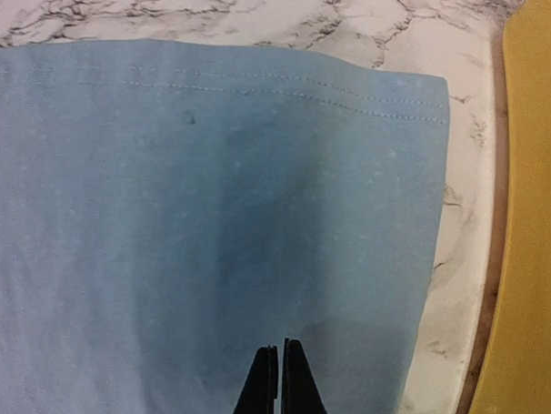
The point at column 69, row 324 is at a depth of 0.104 m.
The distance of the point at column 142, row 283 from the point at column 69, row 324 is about 0.040 m.
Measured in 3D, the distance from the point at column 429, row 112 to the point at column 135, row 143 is 0.127 m.
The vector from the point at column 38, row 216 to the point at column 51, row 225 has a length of 0.008 m.
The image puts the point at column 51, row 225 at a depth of 0.105 m.
